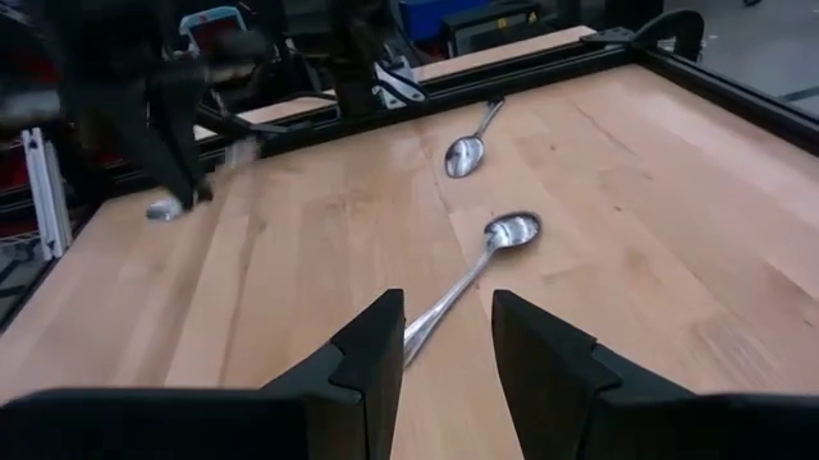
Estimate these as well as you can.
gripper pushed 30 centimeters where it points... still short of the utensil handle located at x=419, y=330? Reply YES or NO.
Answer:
NO
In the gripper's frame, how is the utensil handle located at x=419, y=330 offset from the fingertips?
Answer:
left by 0.6 centimeters, then down by 10.5 centimeters, then forward by 14.3 centimeters
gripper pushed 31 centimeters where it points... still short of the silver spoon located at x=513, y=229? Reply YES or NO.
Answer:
NO
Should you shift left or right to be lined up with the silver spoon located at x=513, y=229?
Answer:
right
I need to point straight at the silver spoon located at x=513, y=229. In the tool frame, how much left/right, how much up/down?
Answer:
right by 7.1 centimeters, then down by 5.9 centimeters
